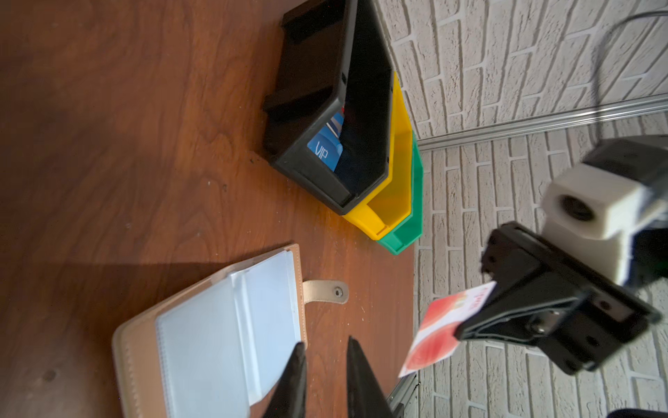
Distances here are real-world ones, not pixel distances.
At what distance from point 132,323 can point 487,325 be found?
0.753 feet

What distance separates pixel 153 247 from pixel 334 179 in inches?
5.91

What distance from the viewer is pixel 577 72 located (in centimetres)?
57.6

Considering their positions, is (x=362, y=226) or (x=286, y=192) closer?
(x=286, y=192)

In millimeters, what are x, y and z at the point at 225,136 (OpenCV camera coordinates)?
(-77, -56, 176)

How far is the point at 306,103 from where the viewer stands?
0.182 meters

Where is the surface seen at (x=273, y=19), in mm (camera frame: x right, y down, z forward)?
(-52, -178, 226)

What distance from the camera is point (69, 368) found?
10.2cm

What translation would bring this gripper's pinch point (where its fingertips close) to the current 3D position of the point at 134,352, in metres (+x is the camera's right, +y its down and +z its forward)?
(-0.094, 0.011, 0.020)

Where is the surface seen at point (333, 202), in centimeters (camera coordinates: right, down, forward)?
(0.5, -1.4, 24.5)

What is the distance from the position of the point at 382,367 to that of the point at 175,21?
556mm

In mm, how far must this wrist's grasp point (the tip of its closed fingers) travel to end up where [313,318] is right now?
182

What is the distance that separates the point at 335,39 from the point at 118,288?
221 millimetres

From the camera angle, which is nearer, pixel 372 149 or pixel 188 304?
pixel 188 304

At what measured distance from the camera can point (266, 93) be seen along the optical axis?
0.213 m

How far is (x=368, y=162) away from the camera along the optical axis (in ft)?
0.871

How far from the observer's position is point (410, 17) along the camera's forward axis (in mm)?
486

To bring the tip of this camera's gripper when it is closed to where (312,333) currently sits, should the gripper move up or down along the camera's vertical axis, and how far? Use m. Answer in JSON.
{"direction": "down", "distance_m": 0.071}

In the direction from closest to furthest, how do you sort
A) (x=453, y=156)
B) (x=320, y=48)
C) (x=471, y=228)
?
(x=320, y=48), (x=471, y=228), (x=453, y=156)

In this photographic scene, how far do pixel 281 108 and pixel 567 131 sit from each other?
0.959 meters

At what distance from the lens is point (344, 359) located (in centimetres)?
32.9

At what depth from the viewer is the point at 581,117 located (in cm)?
68.8

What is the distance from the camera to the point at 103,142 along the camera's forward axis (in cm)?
11.6

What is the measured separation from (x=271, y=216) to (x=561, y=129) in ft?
3.189

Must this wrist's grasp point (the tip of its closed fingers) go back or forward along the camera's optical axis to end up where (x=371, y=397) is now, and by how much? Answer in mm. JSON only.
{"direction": "back", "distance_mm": 31}

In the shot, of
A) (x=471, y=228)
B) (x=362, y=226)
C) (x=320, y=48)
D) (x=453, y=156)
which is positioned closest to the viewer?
(x=320, y=48)
